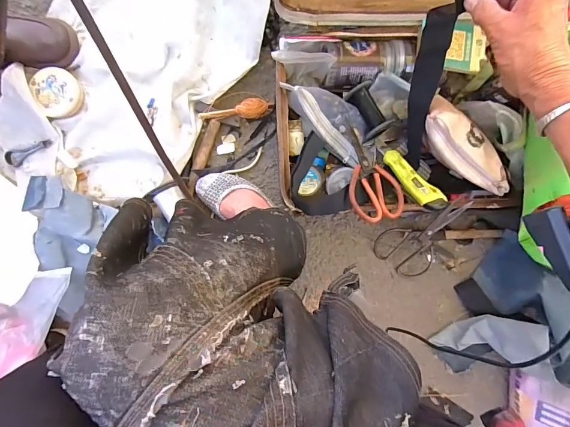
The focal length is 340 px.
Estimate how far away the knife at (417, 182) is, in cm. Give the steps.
Opposite edges: (382, 153), (443, 208)
Real size across the line of sight ≈ 15.4 cm
Apparent size = sqrt((443 - 382)^2 + (208 - 153)^2) = 82 px
Depth = focal length * real size / apparent size = 340 * 15.4 / 82 = 63.9 cm
